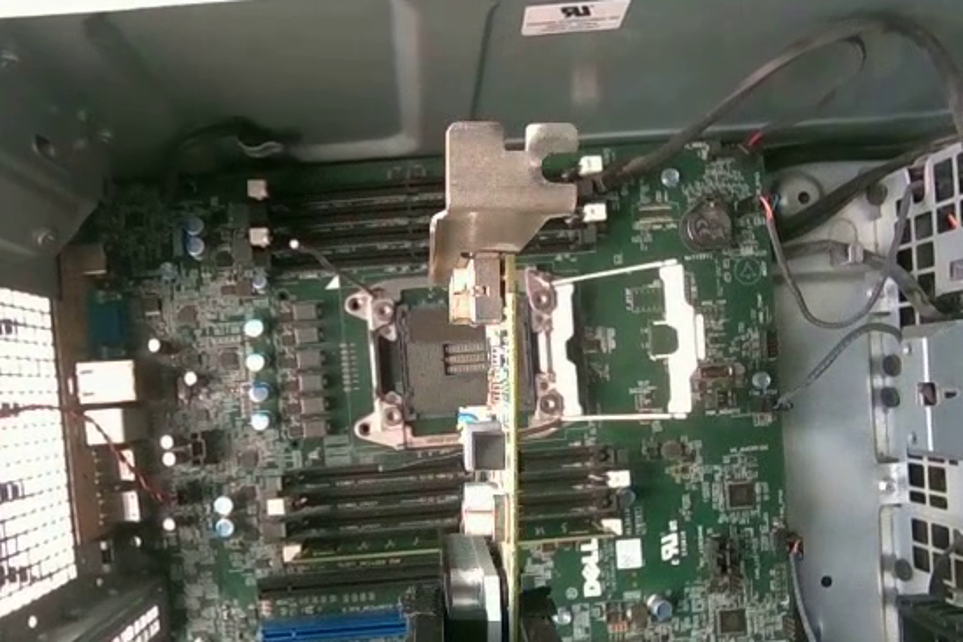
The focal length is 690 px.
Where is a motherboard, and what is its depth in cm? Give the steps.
Location: (316, 395)
Opposite edges: (131, 441), (772, 412)
Apparent size = sqrt((772 - 131)^2 + (441 - 412)^2) = 642 px
Physical size: about 28.6 cm
Depth = focal length * physical size / apparent size = 690 * 28.6 / 642 = 30.7 cm
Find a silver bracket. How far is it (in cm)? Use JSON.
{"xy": [500, 199], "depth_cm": 12.4}
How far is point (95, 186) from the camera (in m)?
0.259
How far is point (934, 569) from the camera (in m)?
0.286
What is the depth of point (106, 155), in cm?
26.6
